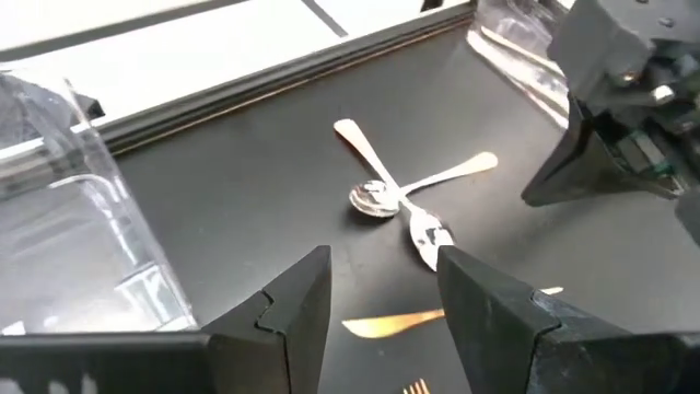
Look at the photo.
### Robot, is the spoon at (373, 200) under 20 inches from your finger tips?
yes

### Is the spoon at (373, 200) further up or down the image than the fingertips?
up

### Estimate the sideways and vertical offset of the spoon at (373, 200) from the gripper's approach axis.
right: 0.3 inches; down: 2.2 inches

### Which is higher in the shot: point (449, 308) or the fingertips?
the fingertips

